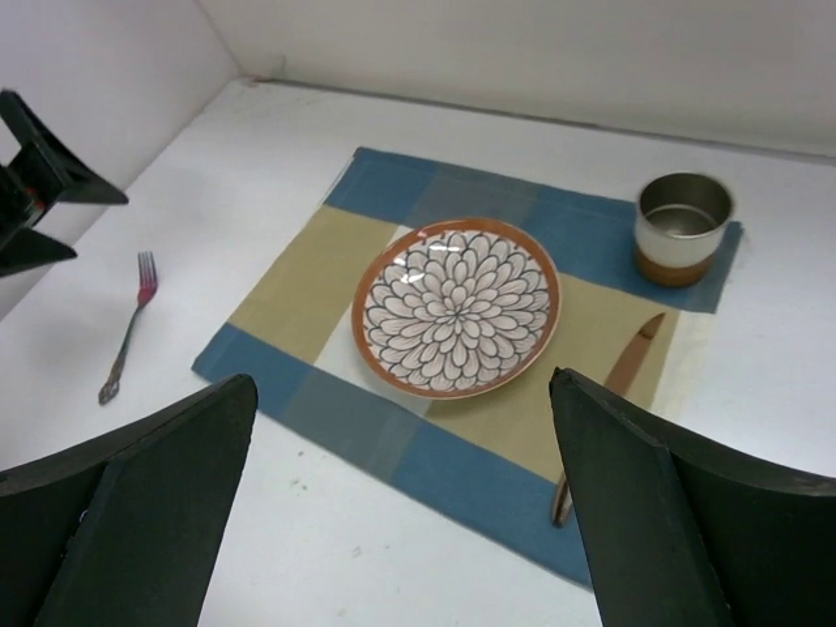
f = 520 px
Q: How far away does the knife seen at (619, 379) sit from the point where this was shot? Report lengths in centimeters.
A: 44.9 cm
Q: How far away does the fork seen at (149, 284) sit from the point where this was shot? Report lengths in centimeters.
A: 66.3 cm
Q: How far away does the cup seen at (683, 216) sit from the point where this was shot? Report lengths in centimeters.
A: 47.8 cm
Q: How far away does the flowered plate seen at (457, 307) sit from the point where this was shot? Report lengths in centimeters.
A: 52.4 cm
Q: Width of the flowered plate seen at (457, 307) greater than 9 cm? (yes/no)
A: yes
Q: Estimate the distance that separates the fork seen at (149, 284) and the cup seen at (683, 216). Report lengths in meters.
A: 0.626 m
